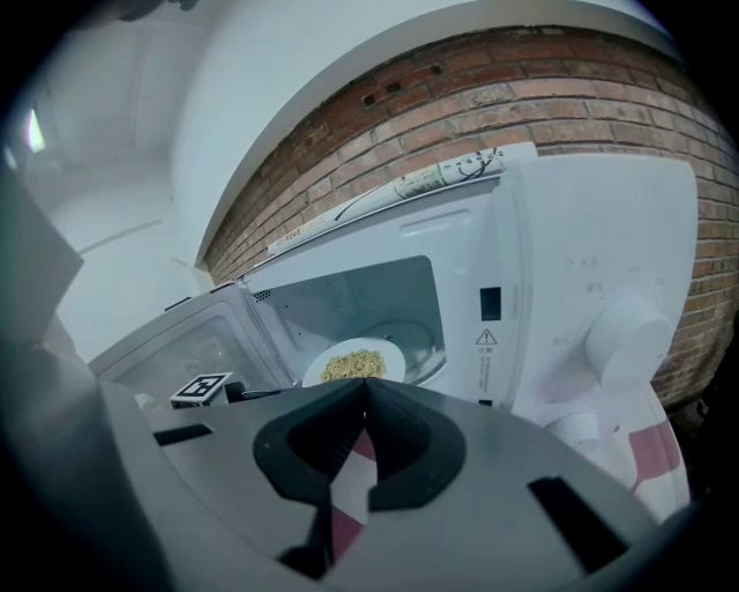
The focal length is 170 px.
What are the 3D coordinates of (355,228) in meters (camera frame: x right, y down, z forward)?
(-0.011, -0.043, 0.115)

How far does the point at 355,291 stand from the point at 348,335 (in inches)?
4.96

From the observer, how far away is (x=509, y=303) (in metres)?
0.084

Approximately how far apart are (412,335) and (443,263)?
0.246 metres

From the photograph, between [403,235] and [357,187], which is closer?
[403,235]

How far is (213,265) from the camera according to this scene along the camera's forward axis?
144.3 cm

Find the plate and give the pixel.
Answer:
[394, 357]

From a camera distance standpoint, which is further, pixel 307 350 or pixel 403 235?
pixel 307 350

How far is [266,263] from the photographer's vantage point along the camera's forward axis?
0.188 m

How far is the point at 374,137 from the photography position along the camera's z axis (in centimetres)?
38.0

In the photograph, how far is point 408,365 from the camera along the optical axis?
246 mm

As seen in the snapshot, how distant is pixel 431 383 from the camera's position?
0.205 m

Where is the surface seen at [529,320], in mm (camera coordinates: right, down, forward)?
(82, 15, 71)

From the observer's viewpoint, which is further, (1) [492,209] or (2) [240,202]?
(2) [240,202]

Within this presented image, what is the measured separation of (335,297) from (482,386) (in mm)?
369

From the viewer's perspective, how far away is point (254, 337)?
25.7 cm

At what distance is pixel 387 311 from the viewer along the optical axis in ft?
1.421

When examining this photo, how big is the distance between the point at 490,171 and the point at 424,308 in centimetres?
32.2
